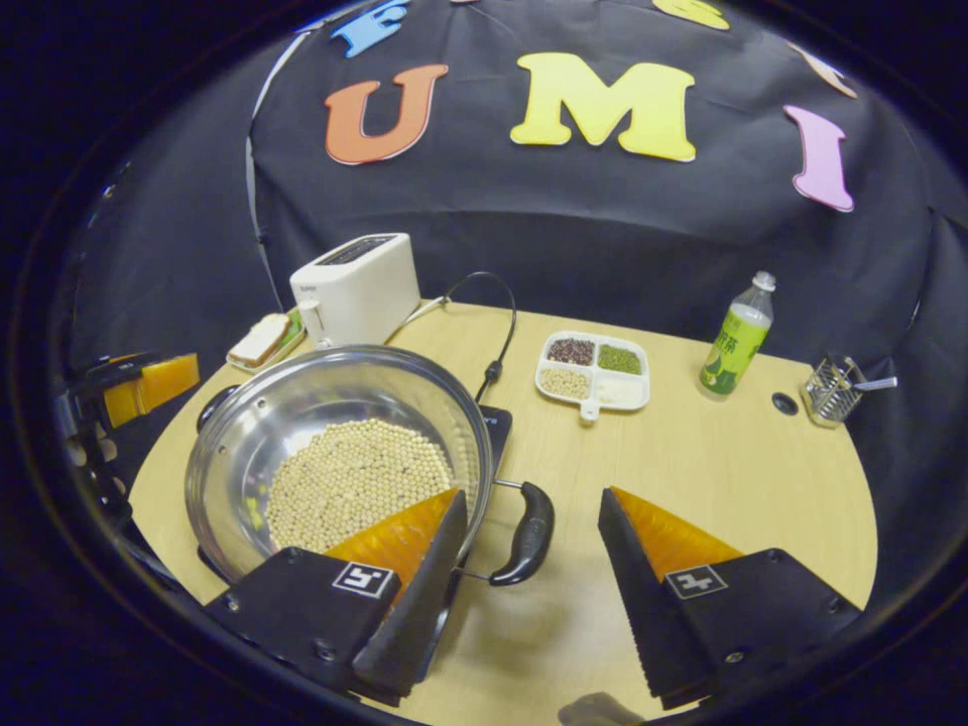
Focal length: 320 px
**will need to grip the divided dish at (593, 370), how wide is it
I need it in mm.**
161

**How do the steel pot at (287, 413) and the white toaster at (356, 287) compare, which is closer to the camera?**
steel pot

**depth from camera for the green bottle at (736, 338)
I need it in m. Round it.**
0.36

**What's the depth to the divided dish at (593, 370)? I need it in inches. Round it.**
18

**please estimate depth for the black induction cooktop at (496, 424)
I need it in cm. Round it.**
33

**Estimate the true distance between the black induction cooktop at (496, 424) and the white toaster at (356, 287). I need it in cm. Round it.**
28

